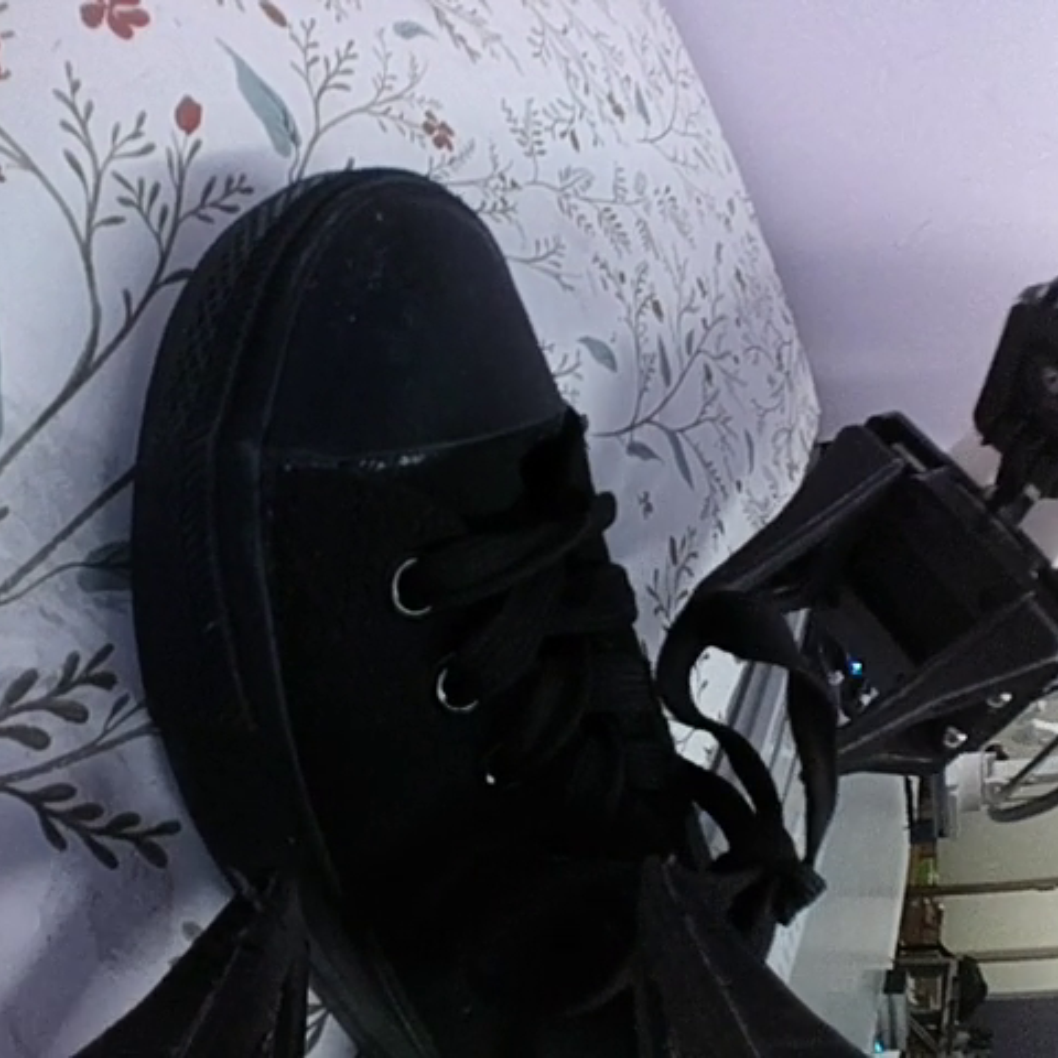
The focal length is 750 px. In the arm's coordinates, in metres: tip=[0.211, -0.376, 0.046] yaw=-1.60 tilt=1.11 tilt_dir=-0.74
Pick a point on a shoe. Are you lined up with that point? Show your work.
Shoe: at (402, 693)
Going straight down, the gripper lands at: (411, 889)
Offset right in the image ~ -0.006 m
Offset up in the image ~ 0.029 m
Image right, in the arm's axes = (cos(yaw), sin(yaw)) = (cos(-1.60), sin(-1.60)) = (-0.029, -1.000)
Image up, in the arm's axes = (-sin(yaw), cos(yaw)) = (1.000, -0.029)
Move = offset right * image right + offset up * image up = -0.006 * (-0.029, -1.000) + 0.029 * (1.000, -0.029) = (0.029, 0.005) m
Goal = tip + move = (0.211, -0.376) + (0.029, 0.005) = (0.240, -0.371) m
Length of the move = sqrt(0.029**2 + 0.005**2) = 0.029 m
Lined up (within 0.02 m)? 0.029 >= 0.02, so no
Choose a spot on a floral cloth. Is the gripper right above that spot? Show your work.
Floral cloth: at (5, 177)
Going straight down, the gripper lands at: (411, 889)
Offset right in the image ~ -0.069 m
Offset up in the image ~ 0.103 m
Image right, in the arm's axes = (cos(yaw), sin(yaw)) = (cos(-1.60), sin(-1.60)) = (-0.029, -1.000)
Image up, in the arm's axes = (-sin(yaw), cos(yaw)) = (1.000, -0.029)
Move = offset right * image right + offset up * image up = -0.069 * (-0.029, -1.000) + 0.103 * (1.000, -0.029) = (0.105, 0.066) m
Goal = tip + move = (0.211, -0.376) + (0.105, 0.066) = (0.316, -0.310) m
Length of the move = sqrt(0.105**2 + 0.066**2) = 0.124 m
Lined up (within 0.02 m)? 0.124 >= 0.02, so no
